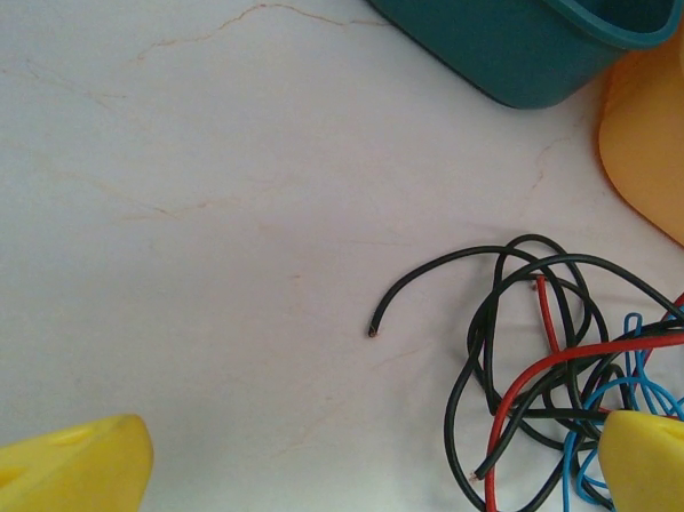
- L/R of the teal bin at pixel (527, 49) w.r.t. gripper: Right
- TCP delta to the orange bin at pixel (667, 114): 5.4 inches to the right, then 1.9 inches up, then 5.8 inches forward
- axial distance tip to the teal bin at pixel (527, 49): 5.9 inches
